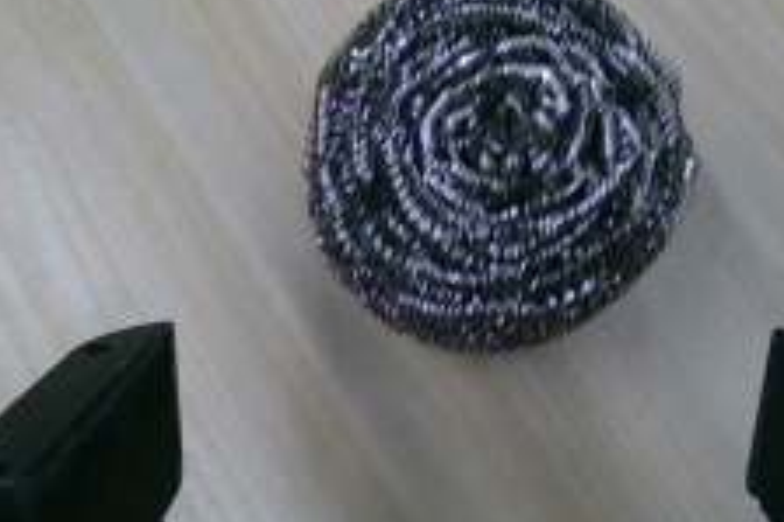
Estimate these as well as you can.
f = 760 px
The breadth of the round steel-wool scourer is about 56mm.
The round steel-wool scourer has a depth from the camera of 106mm.
